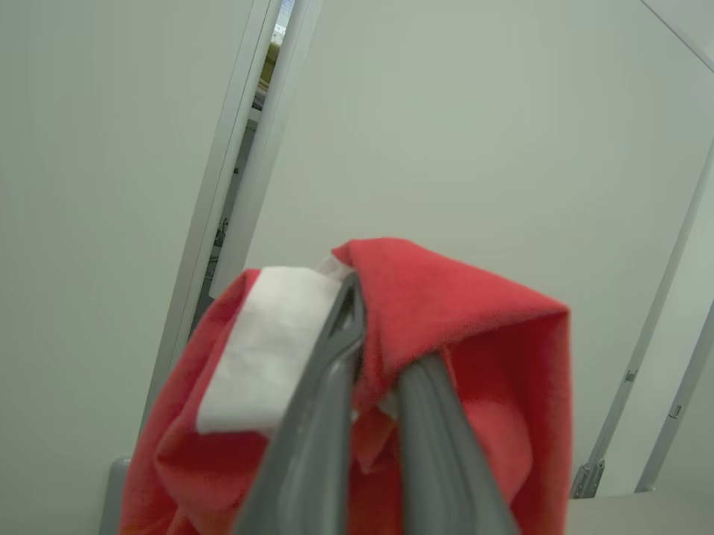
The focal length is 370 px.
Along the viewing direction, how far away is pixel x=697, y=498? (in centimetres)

64.5 cm

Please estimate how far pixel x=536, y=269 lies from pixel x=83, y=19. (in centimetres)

79.7 cm

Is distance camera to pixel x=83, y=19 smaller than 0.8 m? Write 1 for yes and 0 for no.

1

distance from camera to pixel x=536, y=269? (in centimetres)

73.3 cm

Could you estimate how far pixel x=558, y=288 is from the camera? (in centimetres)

77.4 cm

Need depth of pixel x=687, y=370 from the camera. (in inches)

30.4 in

